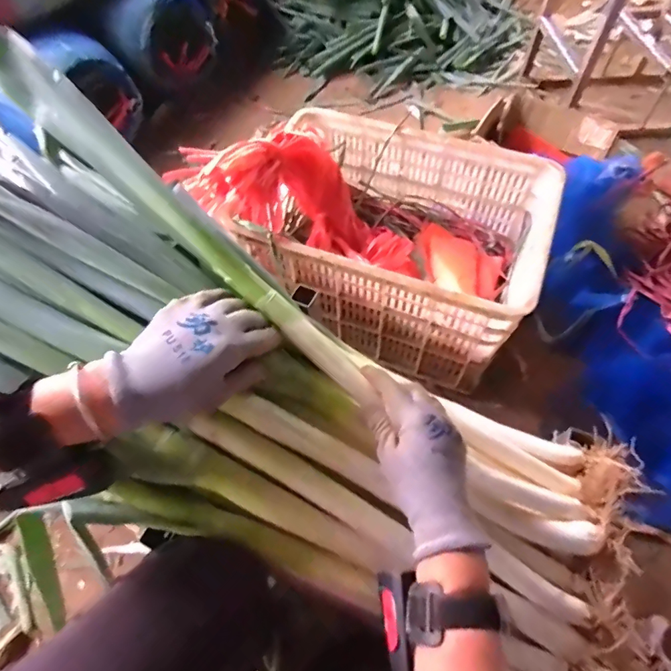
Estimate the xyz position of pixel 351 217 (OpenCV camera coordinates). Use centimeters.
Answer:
(3.2, -22.7, 84.9)

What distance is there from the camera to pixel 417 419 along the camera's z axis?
1.176 feet

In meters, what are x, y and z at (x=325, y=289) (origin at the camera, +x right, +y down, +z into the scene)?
(-0.017, -0.081, 0.780)

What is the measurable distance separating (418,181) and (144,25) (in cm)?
85.4

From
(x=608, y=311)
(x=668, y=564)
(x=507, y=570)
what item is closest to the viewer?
(x=507, y=570)

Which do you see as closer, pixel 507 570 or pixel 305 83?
pixel 507 570

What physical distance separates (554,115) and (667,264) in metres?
0.438

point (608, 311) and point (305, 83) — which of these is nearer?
point (608, 311)

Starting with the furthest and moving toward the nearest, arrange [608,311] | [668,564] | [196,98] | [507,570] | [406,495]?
[196,98] → [608,311] → [668,564] → [507,570] → [406,495]

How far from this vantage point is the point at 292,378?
402mm

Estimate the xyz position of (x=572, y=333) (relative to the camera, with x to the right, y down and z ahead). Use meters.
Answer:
(0.491, -0.005, 0.910)

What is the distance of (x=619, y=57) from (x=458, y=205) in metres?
1.001

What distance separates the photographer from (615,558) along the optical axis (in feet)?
1.353

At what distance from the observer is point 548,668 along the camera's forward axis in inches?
14.94

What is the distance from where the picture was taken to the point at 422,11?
1.389m

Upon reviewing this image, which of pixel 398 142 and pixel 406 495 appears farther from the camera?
pixel 398 142

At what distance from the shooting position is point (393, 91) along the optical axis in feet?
4.584

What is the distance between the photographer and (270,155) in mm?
740

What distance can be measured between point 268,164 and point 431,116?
0.777 m

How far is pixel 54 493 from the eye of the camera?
1.044 ft

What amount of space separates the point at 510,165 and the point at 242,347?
68.0 centimetres

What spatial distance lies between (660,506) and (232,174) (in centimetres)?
89.7

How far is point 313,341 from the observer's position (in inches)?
15.78
